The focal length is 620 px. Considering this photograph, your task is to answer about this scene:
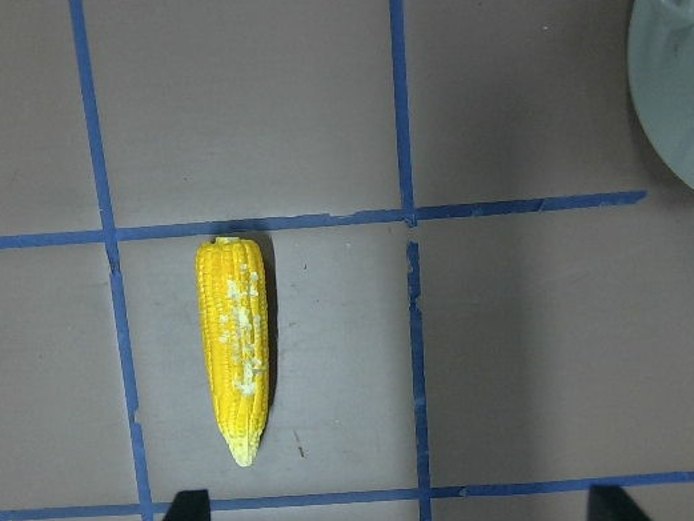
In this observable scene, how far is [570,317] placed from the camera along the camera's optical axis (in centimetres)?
49.3

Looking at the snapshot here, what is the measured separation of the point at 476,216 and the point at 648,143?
0.460ft

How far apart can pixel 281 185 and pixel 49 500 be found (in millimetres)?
338

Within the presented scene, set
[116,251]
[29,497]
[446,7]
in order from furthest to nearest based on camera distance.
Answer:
[29,497], [116,251], [446,7]

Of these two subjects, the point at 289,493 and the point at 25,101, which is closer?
the point at 25,101

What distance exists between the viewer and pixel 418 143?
1.555ft

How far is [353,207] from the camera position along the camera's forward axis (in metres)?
0.483

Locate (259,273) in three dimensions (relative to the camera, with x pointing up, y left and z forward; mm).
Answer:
(-10, 67, 470)

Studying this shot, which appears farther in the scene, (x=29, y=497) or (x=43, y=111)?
(x=29, y=497)

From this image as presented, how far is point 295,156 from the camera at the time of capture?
18.79 inches

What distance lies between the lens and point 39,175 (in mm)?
482

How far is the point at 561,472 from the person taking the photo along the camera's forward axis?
0.513 metres

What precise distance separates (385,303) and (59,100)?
296mm

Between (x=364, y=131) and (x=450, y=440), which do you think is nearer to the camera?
(x=364, y=131)

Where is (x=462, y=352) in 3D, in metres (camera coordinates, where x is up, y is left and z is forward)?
(-0.075, -0.094, 0.499)

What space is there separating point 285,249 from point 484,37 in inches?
8.62

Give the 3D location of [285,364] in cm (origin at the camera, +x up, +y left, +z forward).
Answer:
(-8.5, 5.0, 50.4)

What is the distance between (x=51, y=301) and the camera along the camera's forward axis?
1.633 feet

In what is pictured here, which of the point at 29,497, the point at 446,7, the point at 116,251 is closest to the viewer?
the point at 446,7

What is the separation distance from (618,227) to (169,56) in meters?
0.368

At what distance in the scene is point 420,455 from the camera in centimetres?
51.3

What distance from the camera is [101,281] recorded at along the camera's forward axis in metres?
0.495

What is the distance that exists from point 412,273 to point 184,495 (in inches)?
14.29
